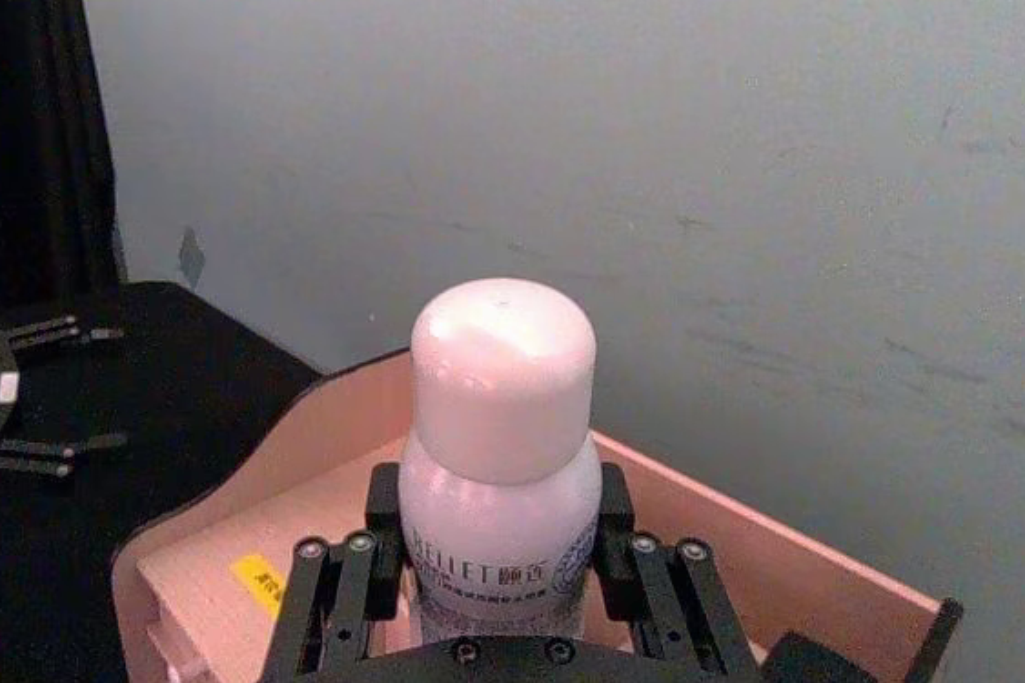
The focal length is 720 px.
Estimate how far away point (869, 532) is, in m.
0.349
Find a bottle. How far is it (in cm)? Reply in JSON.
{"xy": [497, 468], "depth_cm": 12.2}
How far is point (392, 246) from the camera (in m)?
0.567
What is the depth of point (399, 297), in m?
0.577
